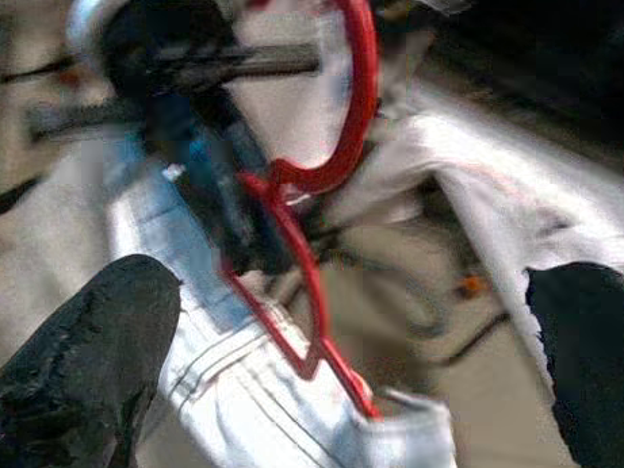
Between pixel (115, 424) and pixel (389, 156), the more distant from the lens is pixel (389, 156).
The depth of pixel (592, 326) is 81 millimetres.
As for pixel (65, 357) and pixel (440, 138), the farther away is pixel (440, 138).
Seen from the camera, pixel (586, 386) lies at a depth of 82 millimetres.
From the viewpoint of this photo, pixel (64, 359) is 65 millimetres away.
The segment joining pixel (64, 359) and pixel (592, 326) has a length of 73 millimetres.
